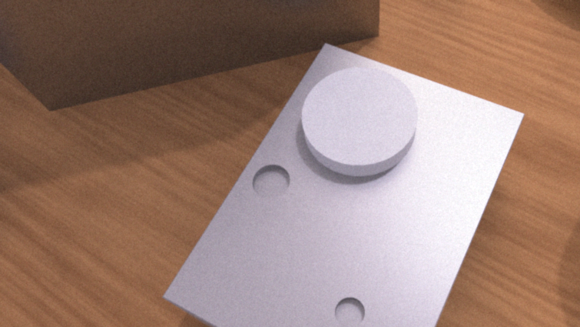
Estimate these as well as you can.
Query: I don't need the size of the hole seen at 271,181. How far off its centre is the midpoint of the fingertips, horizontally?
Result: About 86 millimeters
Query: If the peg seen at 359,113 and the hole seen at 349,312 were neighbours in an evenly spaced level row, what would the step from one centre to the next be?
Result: About 84 millimeters
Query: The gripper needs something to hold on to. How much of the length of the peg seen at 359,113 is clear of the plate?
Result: About 10 millimeters
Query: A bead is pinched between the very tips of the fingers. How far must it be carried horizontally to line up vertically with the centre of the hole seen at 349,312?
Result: About 25 millimeters
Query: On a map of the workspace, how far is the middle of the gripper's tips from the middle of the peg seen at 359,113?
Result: About 109 millimeters
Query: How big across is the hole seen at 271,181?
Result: About 17 millimeters
